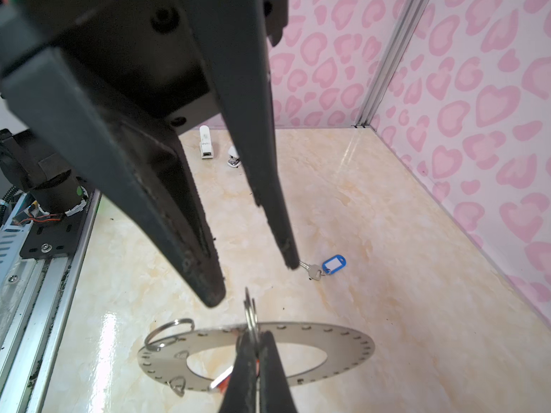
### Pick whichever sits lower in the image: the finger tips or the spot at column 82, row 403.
The spot at column 82, row 403 is lower in the image.

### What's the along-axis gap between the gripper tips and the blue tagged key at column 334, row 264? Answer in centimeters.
The blue tagged key at column 334, row 264: 26.0 centimeters.

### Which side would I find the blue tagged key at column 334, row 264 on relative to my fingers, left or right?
I'd say right.

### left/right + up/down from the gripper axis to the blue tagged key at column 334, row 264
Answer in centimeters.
Go 13.7 centimeters right and 17.3 centimeters down.

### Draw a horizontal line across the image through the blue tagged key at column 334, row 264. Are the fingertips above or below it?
In the image, the fingertips are below the blue tagged key at column 334, row 264.

